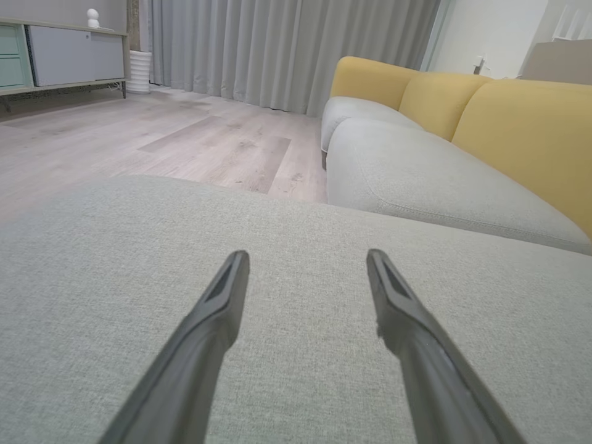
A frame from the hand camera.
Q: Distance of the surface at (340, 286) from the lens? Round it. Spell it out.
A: twenty-seven centimetres
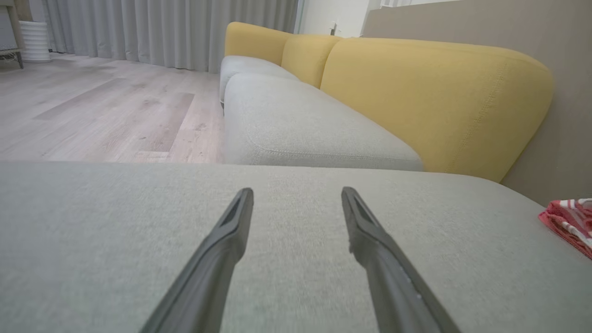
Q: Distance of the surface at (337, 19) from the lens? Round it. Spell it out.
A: two hundred three centimetres
